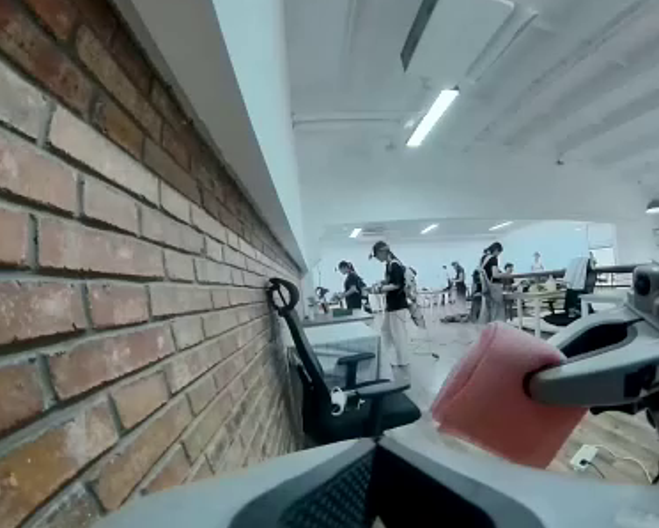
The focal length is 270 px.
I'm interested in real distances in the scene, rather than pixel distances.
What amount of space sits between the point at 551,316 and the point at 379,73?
3.541 meters

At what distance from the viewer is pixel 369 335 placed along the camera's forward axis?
5.580 ft

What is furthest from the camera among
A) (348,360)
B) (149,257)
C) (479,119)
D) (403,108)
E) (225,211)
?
(479,119)

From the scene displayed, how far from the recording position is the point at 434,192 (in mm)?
4044

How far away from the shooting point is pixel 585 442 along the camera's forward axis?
925 millimetres

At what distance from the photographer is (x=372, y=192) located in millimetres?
4057

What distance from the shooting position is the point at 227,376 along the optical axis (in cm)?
59.7

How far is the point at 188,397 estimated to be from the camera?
40.0 centimetres

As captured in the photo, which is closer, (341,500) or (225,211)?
(341,500)

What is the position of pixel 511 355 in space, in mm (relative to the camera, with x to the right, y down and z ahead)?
(122, 59, 149)

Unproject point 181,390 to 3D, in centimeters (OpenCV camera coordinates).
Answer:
(-24.6, 19.6, 38.3)

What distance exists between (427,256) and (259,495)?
5.614m

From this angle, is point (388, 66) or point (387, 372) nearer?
point (387, 372)

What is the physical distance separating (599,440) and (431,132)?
12.768 ft

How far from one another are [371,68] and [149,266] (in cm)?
265.9

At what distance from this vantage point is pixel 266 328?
1.139 metres

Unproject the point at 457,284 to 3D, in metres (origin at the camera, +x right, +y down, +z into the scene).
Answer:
(2.673, 0.374, 5.193)

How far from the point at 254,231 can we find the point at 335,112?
2240mm

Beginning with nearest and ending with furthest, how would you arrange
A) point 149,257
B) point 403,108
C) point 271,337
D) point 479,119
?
1. point 149,257
2. point 271,337
3. point 403,108
4. point 479,119

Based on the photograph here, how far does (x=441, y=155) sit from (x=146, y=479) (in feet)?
15.151

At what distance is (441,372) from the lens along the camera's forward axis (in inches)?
108.57

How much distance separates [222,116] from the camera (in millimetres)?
511

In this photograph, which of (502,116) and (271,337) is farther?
(502,116)
